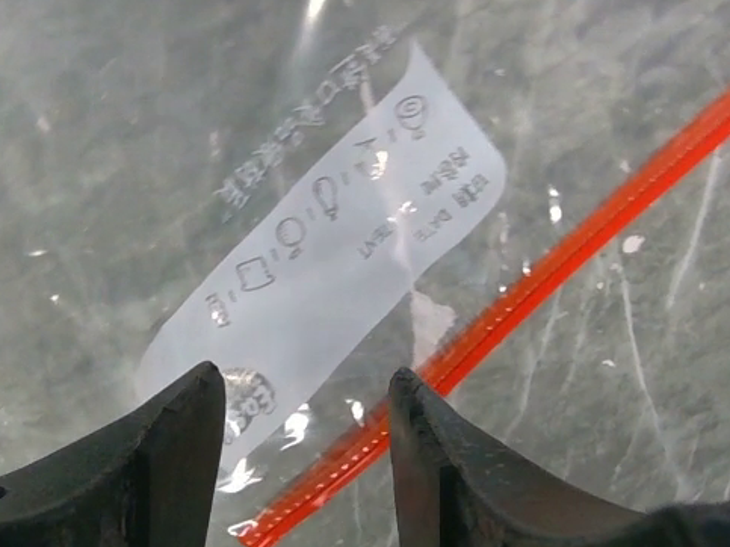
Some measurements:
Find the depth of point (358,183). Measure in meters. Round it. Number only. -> 0.21
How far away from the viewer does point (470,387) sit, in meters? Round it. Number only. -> 0.24
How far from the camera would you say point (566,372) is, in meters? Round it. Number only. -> 0.25
